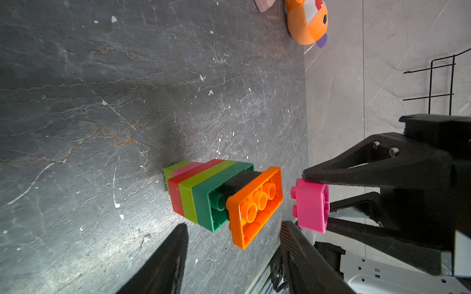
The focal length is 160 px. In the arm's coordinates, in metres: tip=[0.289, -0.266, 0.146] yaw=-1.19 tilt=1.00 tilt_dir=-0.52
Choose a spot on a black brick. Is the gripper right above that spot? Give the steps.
Black brick: at (239, 181)
Going straight down, the gripper lands at: (140, 196)
Offset right in the image: about 0.027 m
Offset up in the image: about 0.022 m
Image right, in the arm's axes = (cos(yaw), sin(yaw)) = (cos(-1.19), sin(-1.19)) = (0.372, -0.928)
Image up, in the arm's axes = (-sin(yaw), cos(yaw)) = (0.928, 0.372)
Move = offset right * image right + offset up * image up = 0.027 * (0.372, -0.928) + 0.022 * (0.928, 0.372) = (0.030, -0.017) m
Goal = tip + move = (0.289, -0.266) + (0.030, -0.017) = (0.319, -0.283) m
Distance to move = sqrt(0.030^2 + (-0.017)^2) = 0.034 m
Lined up (within 0.02 m)? 0.034 >= 0.02, so no
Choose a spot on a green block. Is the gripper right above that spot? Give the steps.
Green block: at (203, 193)
Going straight down, the gripper lands at: (140, 196)
Offset right in the image: about 0.004 m
Offset up in the image: about 0.017 m
Image right, in the arm's axes = (cos(yaw), sin(yaw)) = (cos(-1.19), sin(-1.19)) = (0.372, -0.928)
Image up, in the arm's axes = (-sin(yaw), cos(yaw)) = (0.928, 0.372)
Move = offset right * image right + offset up * image up = 0.004 * (0.372, -0.928) + 0.017 * (0.928, 0.372) = (0.017, 0.003) m
Goal = tip + move = (0.289, -0.266) + (0.017, 0.003) = (0.306, -0.263) m
Distance to move = sqrt(0.017^2 + 0.003^2) = 0.017 m
Lined up (within 0.02 m)? 0.017 < 0.02, so yes
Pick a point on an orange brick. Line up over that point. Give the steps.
Orange brick: at (257, 206)
Going straight down, the gripper lands at: (140, 196)
Offset right in the image: about 0.027 m
Offset up in the image: about 0.008 m (measured parallel to the ground, though from here the point appears below the landing spot)
Image right, in the arm's axes = (cos(yaw), sin(yaw)) = (cos(-1.19), sin(-1.19)) = (0.372, -0.928)
Image up, in the arm's axes = (-sin(yaw), cos(yaw)) = (0.928, 0.372)
Move = offset right * image right + offset up * image up = 0.027 * (0.372, -0.928) + 0.008 * (0.928, 0.372) = (0.017, -0.022) m
Goal = tip + move = (0.289, -0.266) + (0.017, -0.022) = (0.306, -0.288) m
Distance to move = sqrt(0.017^2 + (-0.022)^2) = 0.028 m
Already lined up (within 0.02 m)? 0.028 >= 0.02, so no
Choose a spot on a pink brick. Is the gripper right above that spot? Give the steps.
Pink brick: at (311, 205)
Going straight down, the gripper lands at: (140, 196)
Offset right in the image: about 0.058 m
Offset up in the image: about 0.007 m (measured parallel to the ground, though from here the point appears below the landing spot)
Image right, in the arm's axes = (cos(yaw), sin(yaw)) = (cos(-1.19), sin(-1.19)) = (0.372, -0.928)
Image up, in the arm's axes = (-sin(yaw), cos(yaw)) = (0.928, 0.372)
Move = offset right * image right + offset up * image up = 0.058 * (0.372, -0.928) + 0.007 * (0.928, 0.372) = (0.028, -0.051) m
Goal = tip + move = (0.289, -0.266) + (0.028, -0.051) = (0.317, -0.317) m
Distance to move = sqrt(0.028^2 + (-0.051)^2) = 0.058 m
Lined up (within 0.02 m)? 0.058 >= 0.02, so no
